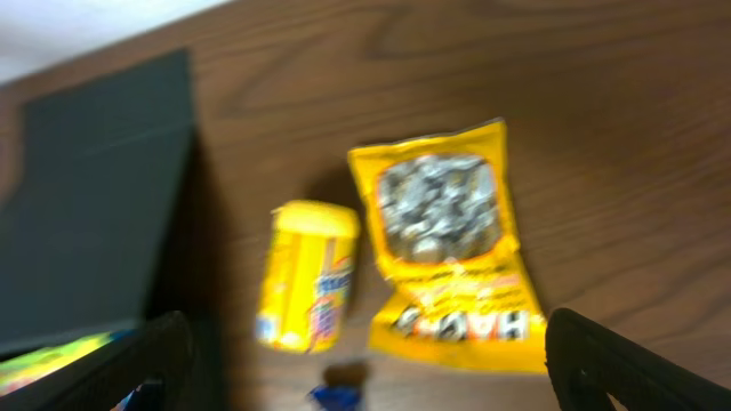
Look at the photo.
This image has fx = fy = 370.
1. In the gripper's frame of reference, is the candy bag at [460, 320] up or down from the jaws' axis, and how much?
down by 0.092 metres
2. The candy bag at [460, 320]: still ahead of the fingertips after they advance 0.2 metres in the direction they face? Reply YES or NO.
NO
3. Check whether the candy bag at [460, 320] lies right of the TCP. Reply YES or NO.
YES
